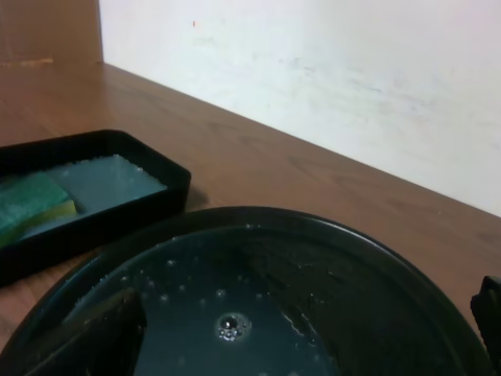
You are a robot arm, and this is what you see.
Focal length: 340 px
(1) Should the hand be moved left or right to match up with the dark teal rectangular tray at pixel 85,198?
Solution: left
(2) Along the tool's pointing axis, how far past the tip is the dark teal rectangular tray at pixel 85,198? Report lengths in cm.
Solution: approximately 27.7 centimetres
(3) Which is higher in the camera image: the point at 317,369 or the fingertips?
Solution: the fingertips
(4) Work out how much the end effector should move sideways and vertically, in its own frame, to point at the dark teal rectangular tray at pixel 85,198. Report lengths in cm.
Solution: 25.3 centimetres to the left; 10.5 centimetres down
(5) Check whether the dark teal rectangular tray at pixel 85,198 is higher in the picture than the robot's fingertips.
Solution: yes
